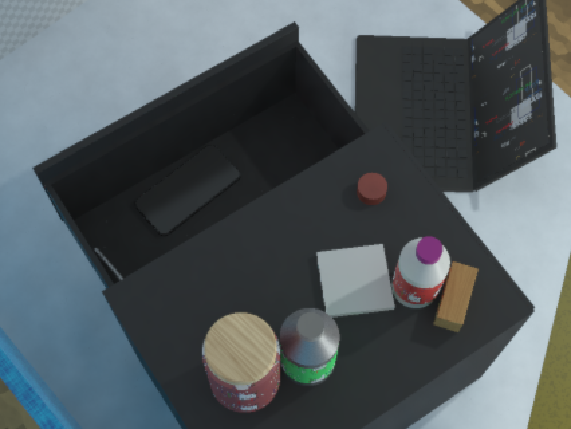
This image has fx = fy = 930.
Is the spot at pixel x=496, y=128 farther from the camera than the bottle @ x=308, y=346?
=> Yes.
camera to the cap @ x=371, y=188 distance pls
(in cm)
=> About 121 cm.
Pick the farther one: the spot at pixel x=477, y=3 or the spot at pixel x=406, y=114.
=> The spot at pixel x=477, y=3.
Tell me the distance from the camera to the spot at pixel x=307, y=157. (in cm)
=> About 144 cm.
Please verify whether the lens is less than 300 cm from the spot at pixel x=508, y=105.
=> Yes.
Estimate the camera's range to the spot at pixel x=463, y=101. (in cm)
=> About 167 cm.
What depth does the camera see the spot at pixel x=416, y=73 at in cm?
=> About 169 cm.
